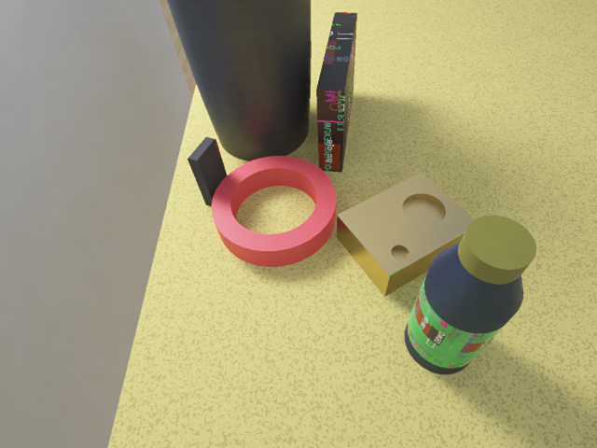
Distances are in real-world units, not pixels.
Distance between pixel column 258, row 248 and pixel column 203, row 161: 89 mm
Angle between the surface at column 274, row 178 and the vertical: 0 deg
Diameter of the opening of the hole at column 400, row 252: 13 mm
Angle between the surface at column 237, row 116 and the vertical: 3 deg
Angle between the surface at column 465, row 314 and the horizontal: 68 deg
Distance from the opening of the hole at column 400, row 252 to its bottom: 6 mm
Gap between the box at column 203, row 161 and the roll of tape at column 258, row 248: 4 mm
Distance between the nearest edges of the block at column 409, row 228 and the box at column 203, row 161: 119 mm
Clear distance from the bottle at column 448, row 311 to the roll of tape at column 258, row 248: 92 mm
